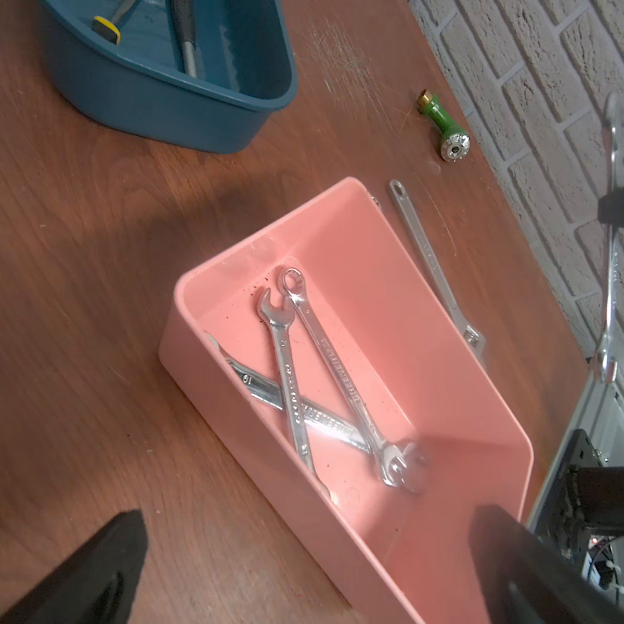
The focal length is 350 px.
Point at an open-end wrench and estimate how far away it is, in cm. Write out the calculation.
Location: (411, 224)
Opposite edges: (389, 183), (484, 361)
Size in the image = sqrt((484 - 389)**2 + (361 - 183)**2) = 202 px
Physical size ~ 22.1 cm
Distance from the camera = focal length * physical size / size in the image = 350 * 22.1 / 202 = 38.3 cm
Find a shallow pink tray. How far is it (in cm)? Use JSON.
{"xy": [387, 540], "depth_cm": 25.9}
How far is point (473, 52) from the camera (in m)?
0.62
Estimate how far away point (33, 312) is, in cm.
18.1
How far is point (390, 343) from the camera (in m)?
0.28
